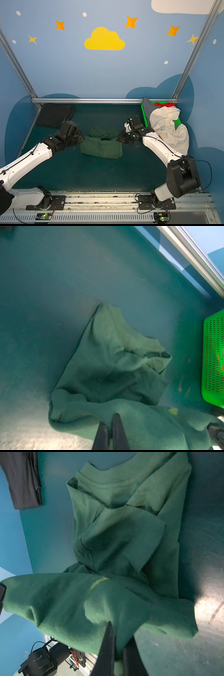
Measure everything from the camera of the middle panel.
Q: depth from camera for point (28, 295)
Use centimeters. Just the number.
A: 22.0
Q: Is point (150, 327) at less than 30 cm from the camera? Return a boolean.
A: false
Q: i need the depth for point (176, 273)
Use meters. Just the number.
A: 0.454
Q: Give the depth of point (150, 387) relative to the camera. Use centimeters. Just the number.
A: 29.2
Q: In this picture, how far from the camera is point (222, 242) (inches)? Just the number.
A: 14.7
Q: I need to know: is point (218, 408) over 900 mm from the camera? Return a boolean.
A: false
